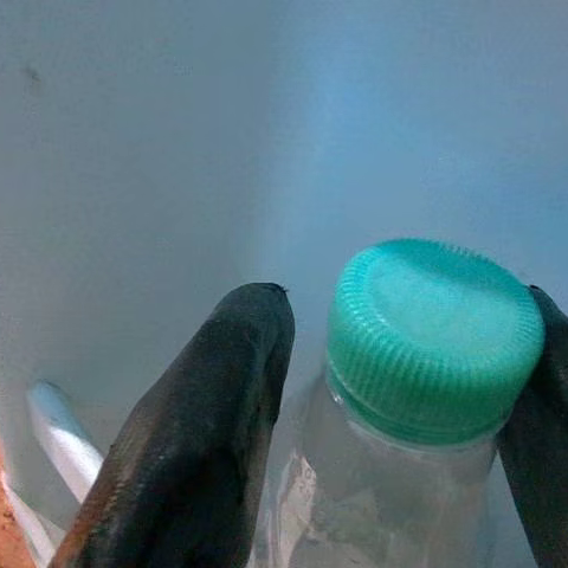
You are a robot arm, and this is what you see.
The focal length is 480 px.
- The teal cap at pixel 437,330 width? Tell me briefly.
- 3.2 cm
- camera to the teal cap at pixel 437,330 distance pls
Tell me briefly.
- Close to 6.9 cm.
